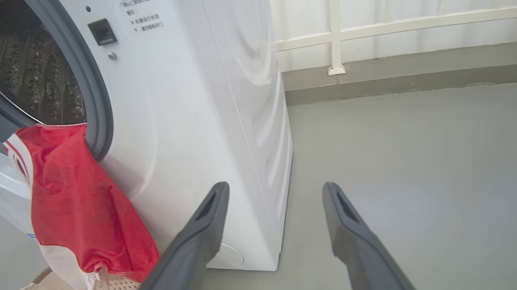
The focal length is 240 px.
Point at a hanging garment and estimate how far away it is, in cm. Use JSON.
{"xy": [76, 204], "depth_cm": 33.2}
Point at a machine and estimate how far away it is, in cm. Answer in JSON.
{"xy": [201, 98], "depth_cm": 22.5}
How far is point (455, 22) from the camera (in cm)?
78.4
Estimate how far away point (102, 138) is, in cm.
30.2
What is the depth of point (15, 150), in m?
0.34
